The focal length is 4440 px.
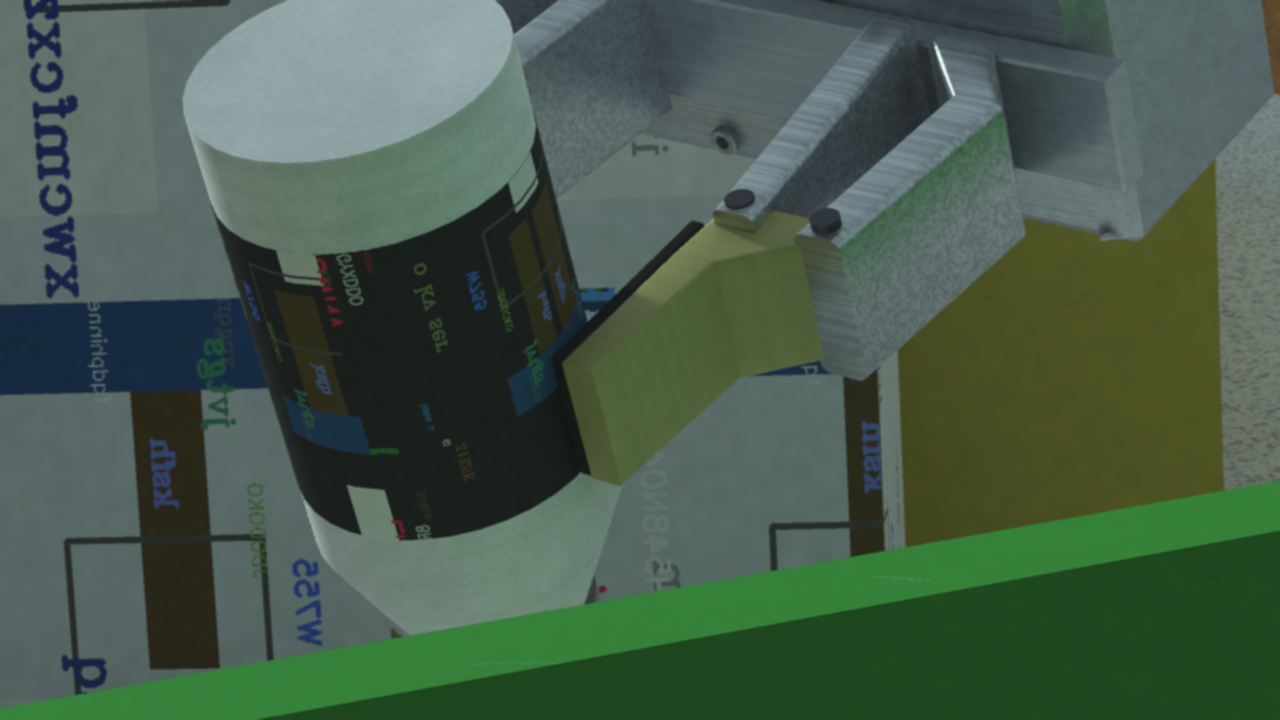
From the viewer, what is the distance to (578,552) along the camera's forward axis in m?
0.641

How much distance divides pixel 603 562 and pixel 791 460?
43 mm

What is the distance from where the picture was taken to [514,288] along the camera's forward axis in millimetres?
614

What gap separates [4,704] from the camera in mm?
907

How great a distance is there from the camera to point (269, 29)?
624 mm

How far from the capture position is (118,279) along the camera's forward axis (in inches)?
34.95

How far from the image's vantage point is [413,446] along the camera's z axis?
2.035 ft

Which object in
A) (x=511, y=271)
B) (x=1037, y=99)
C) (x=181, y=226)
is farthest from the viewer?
(x=181, y=226)

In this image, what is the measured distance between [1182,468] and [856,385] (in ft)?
0.430

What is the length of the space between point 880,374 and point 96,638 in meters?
0.168

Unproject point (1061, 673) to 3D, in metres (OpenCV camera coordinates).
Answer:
(0.044, 0.033, 0.462)

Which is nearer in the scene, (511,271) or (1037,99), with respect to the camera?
(511,271)

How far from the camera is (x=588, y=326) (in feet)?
2.059

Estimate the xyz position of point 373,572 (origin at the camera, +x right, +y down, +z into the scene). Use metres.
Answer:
(-0.038, 0.031, 0.638)

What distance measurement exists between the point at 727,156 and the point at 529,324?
25.4cm

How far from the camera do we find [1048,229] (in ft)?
3.182

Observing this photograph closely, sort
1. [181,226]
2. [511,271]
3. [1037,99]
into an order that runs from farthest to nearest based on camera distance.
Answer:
[181,226]
[1037,99]
[511,271]

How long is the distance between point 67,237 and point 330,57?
0.928 feet

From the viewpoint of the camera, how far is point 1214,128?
0.694m

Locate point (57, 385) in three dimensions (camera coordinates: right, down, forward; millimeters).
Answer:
(-117, 5, 893)

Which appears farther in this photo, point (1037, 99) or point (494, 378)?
point (1037, 99)

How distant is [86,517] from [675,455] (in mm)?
121

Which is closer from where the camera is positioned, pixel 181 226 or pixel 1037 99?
pixel 1037 99
